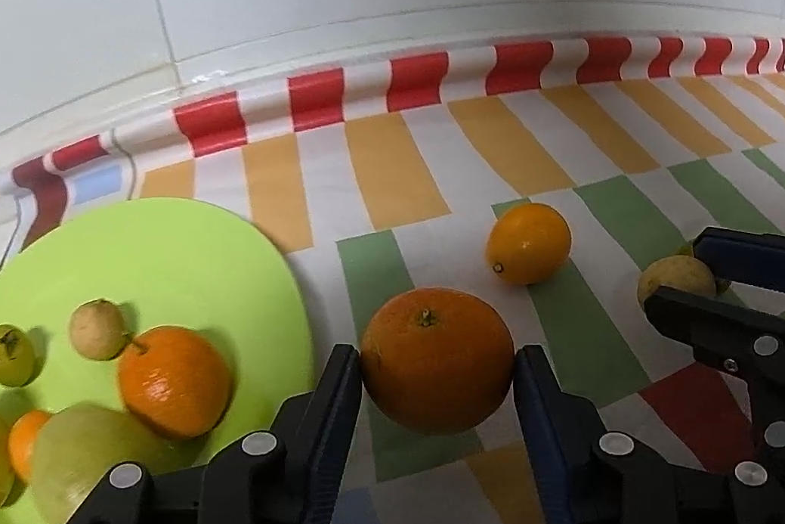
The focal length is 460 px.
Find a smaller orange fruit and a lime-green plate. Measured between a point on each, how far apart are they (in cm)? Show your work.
Smaller orange fruit: pixel (527, 248), depth ≈ 18.1 cm
Lime-green plate: pixel (179, 262), depth ≈ 19.1 cm
Offset in the image plane ≈ 15.5 cm
Depth offset = 19.1 - 18.1 = 1.0 cm
Straight-line distance = √(offset in the image plane² + depth offset²) = √(15.5² + 1.0²) = 15.5 cm
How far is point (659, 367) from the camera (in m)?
0.163
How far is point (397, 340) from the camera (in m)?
0.110
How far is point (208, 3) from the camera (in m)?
0.232
